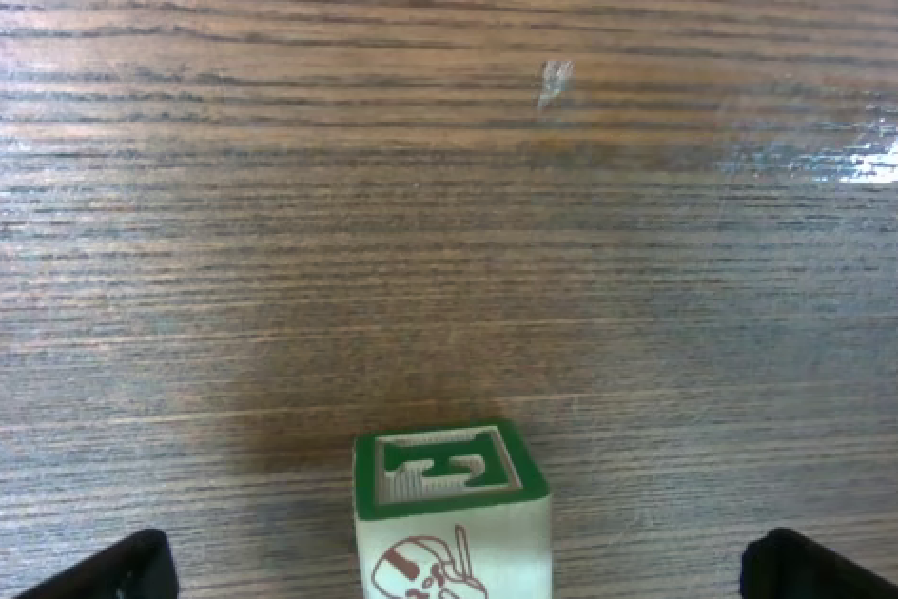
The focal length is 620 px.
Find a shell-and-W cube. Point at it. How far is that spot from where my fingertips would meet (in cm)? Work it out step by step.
Where the fingertips would meet: pixel (466, 562), depth ≈ 9.5 cm
Shell-and-W cube: pixel (451, 483), depth ≈ 9.8 cm
Forward = object depth - fingertip depth = 9.8 - 9.5 = 0.3 cm
Right of the fingertips ≈ -0.2 cm
Down from the fingertips ≈ -1.1 cm
Total distance = √(forward² + right² + down²) = √(0.3² + (-0.2)² + (-1.1)²) = 1.2 cm
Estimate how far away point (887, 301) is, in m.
0.13
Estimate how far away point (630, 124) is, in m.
0.11
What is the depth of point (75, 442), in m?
0.11
